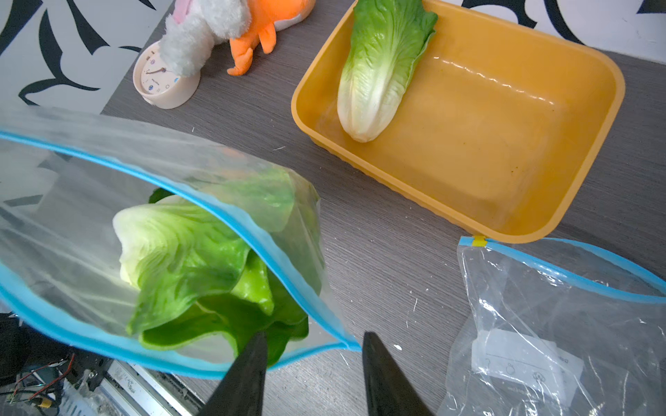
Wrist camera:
The distance between the camera and the spot at pixel (471, 274) comes out to 12 inches.
The range from the camera to the spot at pixel (547, 23) is 14 inches.
The distance of the spot at pixel (342, 230) from the spot at pixel (513, 385) is about 10 inches.
Between the spot at pixel (342, 230) and the spot at pixel (525, 233), the object deeper in the scene is the spot at pixel (342, 230).
